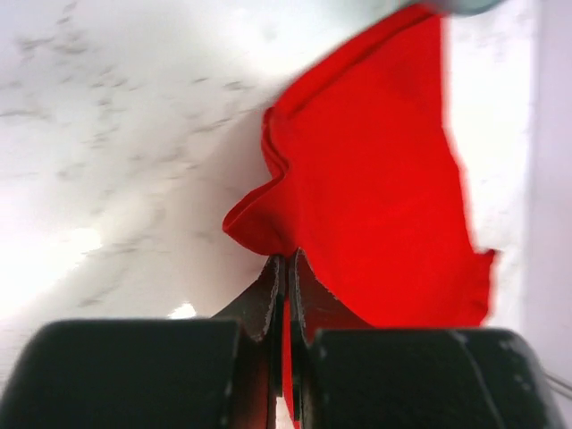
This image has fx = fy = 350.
**Pick the farther one: the surface at (138, 311) or the surface at (71, 161).**
surface at (138, 311)

**Pick the farther one: the surface at (357, 251) or the surface at (71, 273).**
surface at (357, 251)

**Pick the farther one: the surface at (500, 153) or the surface at (40, 199).**
surface at (500, 153)

**What distance is the surface at (35, 204) from the camera at (centimetres)?**
16.1

**Distance from the surface at (71, 161) to the surface at (40, 199) (centimetres)?**
2.3

